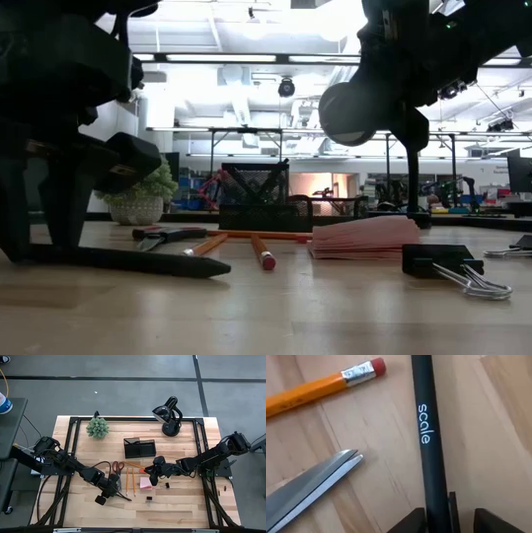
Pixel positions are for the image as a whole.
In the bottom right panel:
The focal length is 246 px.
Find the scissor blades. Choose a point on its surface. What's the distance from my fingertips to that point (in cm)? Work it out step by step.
Where the fingertips would meet: pixel (454, 522), depth: about 11.0 cm
Scissor blades: pixel (278, 507), depth: about 9.9 cm
Forward = object depth - fingertip depth = 9.9 - 11.0 = -1.1 cm
Right of the fingertips: about -7.2 cm
Down from the fingertips: about -0.8 cm
Straight-line distance = sqrt(forward^2 + right^2 + down^2) = sqrt((-1.1)^2 + (-7.2)^2 + (-0.8)^2) = 7.3 cm
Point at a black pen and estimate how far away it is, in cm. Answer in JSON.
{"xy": [429, 454], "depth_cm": 10.2}
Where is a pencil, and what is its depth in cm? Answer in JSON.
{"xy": [287, 396], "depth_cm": 10.2}
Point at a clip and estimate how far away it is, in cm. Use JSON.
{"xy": [455, 528], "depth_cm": 10.4}
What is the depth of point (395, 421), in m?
0.110
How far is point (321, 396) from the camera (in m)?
0.107
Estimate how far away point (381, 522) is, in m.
0.104
